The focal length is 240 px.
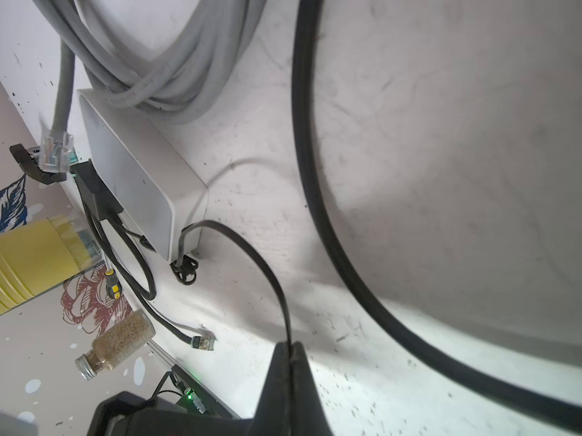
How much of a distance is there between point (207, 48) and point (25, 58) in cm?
35.2

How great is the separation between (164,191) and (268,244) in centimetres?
6.0

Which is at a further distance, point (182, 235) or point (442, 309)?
point (182, 235)

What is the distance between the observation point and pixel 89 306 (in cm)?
57.7

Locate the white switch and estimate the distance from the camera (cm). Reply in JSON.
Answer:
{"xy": [131, 170], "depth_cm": 14.0}

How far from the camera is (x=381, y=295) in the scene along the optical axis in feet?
0.312

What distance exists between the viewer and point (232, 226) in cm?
14.1

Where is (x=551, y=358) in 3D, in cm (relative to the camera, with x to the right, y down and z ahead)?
(7.1, 3.6, 6.7)

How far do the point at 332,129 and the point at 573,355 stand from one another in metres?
0.085

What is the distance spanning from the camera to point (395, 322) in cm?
8.4

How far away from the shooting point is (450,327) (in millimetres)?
82

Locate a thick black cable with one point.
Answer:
(311, 189)

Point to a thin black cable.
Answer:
(243, 242)

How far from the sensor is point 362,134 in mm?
72

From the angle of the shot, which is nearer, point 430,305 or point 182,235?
point 430,305

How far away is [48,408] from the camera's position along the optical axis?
526 millimetres

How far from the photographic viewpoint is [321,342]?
0.444 ft

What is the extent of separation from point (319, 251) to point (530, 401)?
0.233 feet

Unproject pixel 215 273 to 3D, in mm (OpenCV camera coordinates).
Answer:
(-58, 40, 187)

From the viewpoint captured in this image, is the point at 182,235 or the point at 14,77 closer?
the point at 182,235
